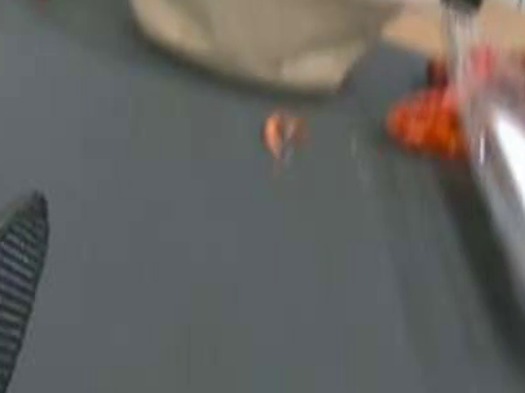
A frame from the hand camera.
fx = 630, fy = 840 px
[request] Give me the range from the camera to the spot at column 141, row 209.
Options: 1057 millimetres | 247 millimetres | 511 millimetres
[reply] 247 millimetres
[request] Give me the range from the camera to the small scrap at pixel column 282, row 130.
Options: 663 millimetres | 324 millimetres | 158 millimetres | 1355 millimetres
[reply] 324 millimetres
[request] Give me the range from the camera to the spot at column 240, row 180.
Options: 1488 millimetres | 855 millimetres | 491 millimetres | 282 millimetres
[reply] 282 millimetres
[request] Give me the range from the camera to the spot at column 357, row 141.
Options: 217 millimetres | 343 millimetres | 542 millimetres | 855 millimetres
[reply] 343 millimetres
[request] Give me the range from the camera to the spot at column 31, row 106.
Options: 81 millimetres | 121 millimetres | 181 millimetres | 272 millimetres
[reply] 272 millimetres
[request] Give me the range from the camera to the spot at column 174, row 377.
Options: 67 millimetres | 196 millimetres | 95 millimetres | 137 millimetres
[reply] 196 millimetres
